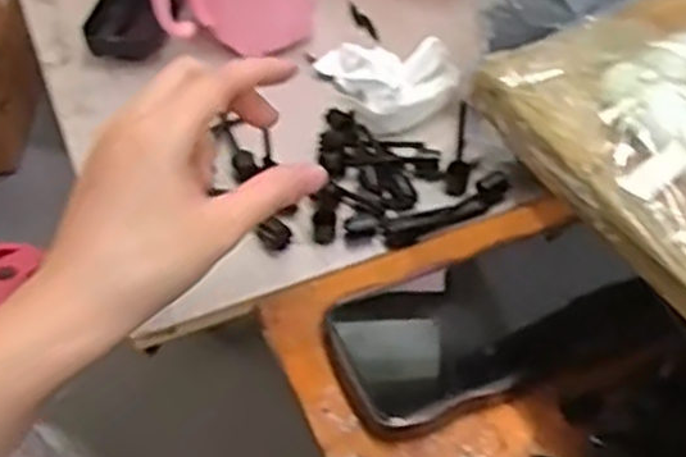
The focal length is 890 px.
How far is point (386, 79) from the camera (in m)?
0.54
